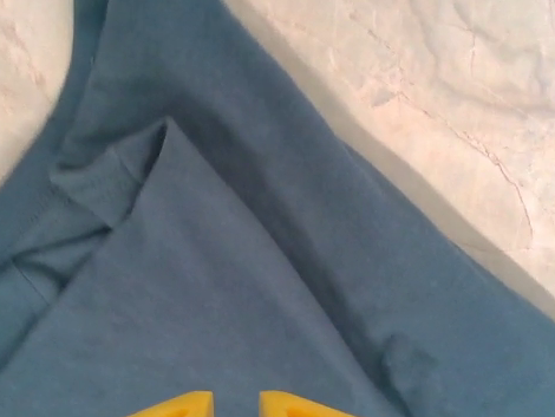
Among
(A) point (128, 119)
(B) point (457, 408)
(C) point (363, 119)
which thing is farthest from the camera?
(B) point (457, 408)

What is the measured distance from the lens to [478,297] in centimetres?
22.3

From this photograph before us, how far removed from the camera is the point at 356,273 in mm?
207

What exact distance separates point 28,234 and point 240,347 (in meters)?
0.099

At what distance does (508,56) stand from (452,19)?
30mm

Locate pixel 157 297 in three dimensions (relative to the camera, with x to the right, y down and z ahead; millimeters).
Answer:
(-50, 37, 187)

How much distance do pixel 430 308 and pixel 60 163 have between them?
17.2 cm

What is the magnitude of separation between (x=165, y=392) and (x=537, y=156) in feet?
0.648

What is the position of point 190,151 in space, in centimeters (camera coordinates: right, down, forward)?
(-3.4, -2.2, 18.2)

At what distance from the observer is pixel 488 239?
0.729 feet

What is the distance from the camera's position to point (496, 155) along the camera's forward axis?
0.712 ft

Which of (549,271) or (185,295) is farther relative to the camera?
(549,271)

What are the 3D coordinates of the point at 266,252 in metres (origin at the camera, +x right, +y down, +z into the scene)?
(-0.005, 0.018, 0.193)

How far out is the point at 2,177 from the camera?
0.546ft

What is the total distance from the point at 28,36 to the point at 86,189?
5.8 centimetres

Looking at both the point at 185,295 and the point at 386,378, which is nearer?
the point at 185,295

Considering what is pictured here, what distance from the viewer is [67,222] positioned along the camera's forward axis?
17.4 cm

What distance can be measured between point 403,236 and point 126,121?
12.5 cm

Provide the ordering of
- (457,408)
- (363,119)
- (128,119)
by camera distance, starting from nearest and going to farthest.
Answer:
(128,119) < (363,119) < (457,408)

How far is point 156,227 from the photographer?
0.601ft

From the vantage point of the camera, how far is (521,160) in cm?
22.0

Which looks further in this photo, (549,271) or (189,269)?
(549,271)

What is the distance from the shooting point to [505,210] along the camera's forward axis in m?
0.222
